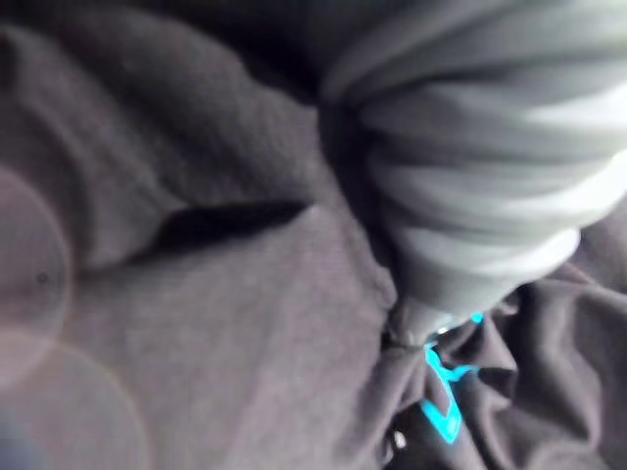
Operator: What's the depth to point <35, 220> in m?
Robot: About 0.098 metres
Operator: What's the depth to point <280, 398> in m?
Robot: About 0.096 metres
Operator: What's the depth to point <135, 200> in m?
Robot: About 0.099 metres
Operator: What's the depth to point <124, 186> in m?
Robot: About 0.099 metres
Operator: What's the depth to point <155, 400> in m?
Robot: About 0.100 metres
